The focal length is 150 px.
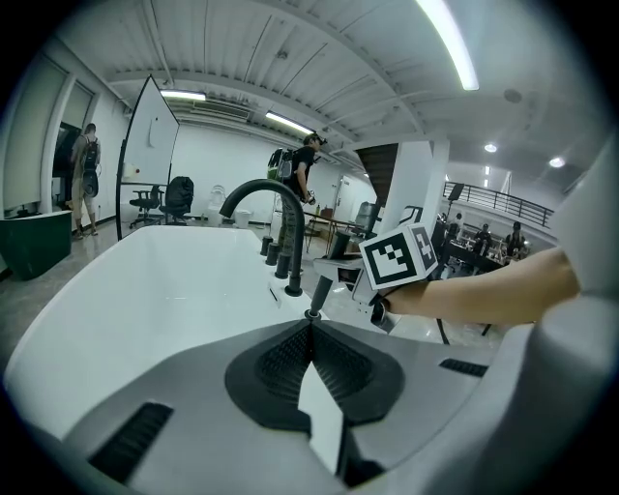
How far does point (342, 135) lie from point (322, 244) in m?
2.79

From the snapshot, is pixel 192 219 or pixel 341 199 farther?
pixel 341 199

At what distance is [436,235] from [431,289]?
364.2 cm

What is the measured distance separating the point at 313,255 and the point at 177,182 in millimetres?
3294

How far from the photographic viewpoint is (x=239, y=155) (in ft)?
11.43

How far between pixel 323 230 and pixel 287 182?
2844 mm

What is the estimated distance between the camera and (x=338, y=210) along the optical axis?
5.20 metres

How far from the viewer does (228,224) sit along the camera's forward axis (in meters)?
3.77

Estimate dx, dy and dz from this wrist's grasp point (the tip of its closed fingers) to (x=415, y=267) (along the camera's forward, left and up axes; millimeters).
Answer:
(34, -114, 31)

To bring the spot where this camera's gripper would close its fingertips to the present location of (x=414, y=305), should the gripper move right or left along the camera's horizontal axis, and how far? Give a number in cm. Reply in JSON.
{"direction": "right", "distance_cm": 14.1}

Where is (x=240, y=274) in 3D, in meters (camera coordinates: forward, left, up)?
(0.579, 0.284, -0.110)

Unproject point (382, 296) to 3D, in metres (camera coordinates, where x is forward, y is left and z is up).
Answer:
(0.195, -0.108, -0.071)

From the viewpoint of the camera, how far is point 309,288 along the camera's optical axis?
164.5 cm

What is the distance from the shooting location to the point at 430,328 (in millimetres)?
1244

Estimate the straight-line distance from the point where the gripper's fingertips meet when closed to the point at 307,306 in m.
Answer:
0.30

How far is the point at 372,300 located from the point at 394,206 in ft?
10.80

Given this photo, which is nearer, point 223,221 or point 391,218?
point 391,218

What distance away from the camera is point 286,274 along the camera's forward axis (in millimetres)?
503

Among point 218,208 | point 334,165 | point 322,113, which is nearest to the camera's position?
point 322,113

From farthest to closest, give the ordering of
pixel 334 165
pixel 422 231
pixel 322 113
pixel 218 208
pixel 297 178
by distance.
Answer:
pixel 334 165, pixel 218 208, pixel 322 113, pixel 297 178, pixel 422 231

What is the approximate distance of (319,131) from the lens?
3.05 m

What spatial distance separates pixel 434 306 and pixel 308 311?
10.94 inches

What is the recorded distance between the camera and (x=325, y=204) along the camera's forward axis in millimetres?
5229

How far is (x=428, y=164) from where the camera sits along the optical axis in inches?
94.74

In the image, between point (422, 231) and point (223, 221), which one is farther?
point (223, 221)

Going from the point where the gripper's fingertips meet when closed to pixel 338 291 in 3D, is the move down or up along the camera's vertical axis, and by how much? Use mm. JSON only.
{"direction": "down", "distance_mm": 482}

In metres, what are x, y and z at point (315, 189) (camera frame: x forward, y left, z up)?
(4.867, -0.263, 2.039)
